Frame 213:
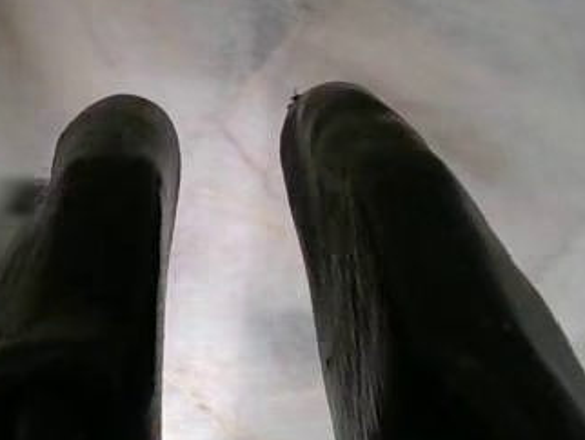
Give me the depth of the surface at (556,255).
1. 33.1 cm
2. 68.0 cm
2
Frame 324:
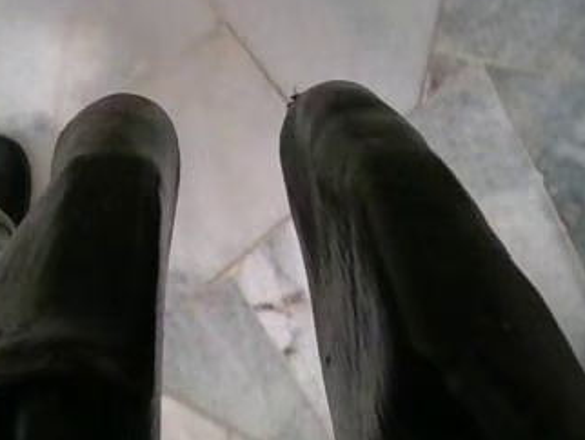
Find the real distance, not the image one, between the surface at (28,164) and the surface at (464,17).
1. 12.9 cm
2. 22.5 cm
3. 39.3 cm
3
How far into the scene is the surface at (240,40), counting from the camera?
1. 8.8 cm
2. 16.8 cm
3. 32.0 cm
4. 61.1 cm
4
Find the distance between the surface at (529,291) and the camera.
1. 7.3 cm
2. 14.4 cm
1
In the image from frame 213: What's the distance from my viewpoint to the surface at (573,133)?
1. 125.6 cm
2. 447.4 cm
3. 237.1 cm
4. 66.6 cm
4
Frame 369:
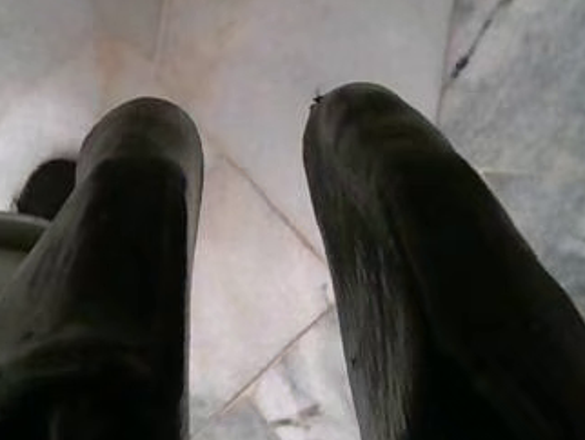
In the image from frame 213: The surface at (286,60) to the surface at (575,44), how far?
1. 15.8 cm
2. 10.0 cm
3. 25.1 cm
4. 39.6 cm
3
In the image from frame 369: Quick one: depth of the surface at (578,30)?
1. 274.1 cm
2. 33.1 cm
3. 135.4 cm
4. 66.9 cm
4
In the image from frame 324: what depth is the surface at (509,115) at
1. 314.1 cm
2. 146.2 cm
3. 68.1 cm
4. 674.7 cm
3
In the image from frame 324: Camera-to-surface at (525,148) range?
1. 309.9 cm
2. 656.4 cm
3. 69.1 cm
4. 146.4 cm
3
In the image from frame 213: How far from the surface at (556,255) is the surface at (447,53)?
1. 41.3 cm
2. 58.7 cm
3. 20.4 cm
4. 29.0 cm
3
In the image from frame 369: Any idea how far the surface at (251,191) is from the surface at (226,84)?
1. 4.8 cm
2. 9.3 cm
2
